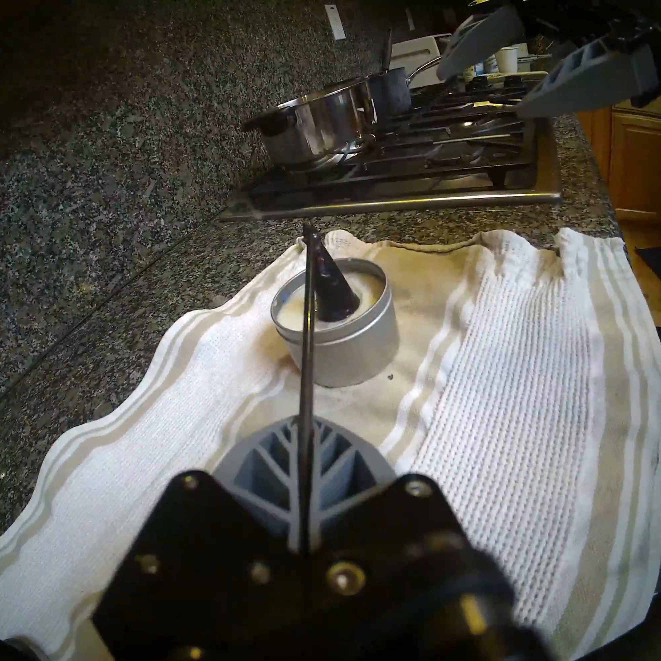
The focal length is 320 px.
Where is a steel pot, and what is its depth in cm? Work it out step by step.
Pixel: (311, 132)
Endpoints: (265, 149), (373, 109)
Size in the image = √((373 − 265)² + (149 − 109)²) = 115 px
Actual size ≈ 18.5 cm
Depth = focal length × actual size ÷ size in the image = 320 × 18.5 ÷ 115 = 51.5 cm
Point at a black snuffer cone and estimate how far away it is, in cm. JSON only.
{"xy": [337, 301], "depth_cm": 20.3}
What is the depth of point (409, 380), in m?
0.199
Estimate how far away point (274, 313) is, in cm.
21.5
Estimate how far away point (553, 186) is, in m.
0.305
